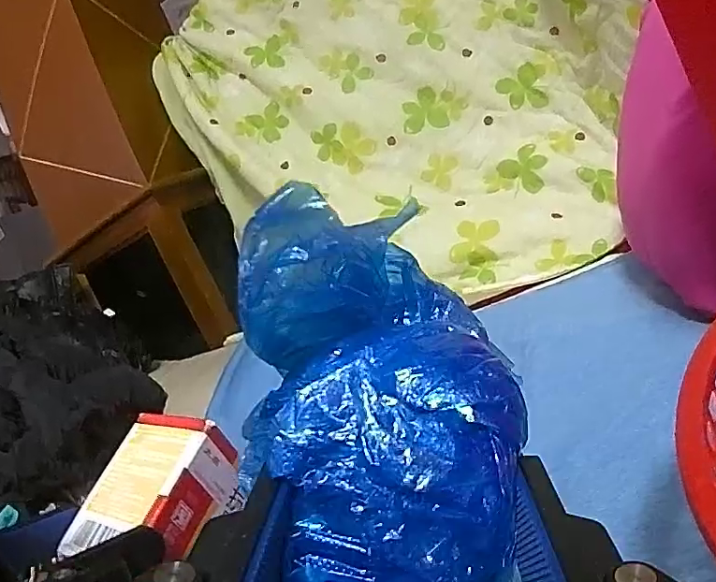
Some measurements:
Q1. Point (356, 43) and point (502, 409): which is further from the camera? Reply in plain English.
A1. Point (356, 43) lies farther out.

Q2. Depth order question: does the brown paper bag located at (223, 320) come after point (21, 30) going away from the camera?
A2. I can't see the brown paper bag here.

